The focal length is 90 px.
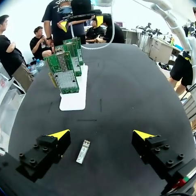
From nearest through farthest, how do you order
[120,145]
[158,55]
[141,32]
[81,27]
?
[120,145]
[81,27]
[158,55]
[141,32]

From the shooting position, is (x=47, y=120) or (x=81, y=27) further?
(x=81, y=27)

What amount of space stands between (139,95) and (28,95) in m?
0.45

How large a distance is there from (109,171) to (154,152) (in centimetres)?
14.3

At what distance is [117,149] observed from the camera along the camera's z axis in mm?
166

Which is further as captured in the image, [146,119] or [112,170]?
[146,119]

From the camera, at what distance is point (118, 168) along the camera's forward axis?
0.445ft

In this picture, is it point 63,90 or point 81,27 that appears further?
point 81,27

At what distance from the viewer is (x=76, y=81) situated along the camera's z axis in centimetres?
20.8

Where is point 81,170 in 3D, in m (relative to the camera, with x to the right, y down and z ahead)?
(-0.039, 0.159, 0.137)

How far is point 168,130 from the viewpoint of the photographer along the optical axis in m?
0.17

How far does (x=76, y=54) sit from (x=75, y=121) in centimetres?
19.1

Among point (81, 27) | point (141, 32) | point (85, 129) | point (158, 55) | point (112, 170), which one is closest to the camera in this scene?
point (112, 170)

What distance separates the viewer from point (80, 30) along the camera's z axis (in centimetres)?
68.3

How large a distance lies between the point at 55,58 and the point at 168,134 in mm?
347

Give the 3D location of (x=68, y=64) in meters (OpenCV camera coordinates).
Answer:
(-0.064, -0.074, 0.171)

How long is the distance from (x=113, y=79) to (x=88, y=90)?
100 mm

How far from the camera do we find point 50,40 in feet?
2.50

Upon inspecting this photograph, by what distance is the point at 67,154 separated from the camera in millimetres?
162

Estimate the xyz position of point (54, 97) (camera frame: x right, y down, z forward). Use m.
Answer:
(-0.151, -0.001, 0.272)

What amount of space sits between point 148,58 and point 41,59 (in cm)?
195.1

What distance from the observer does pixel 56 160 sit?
0.06 m

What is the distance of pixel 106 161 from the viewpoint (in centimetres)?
15.0
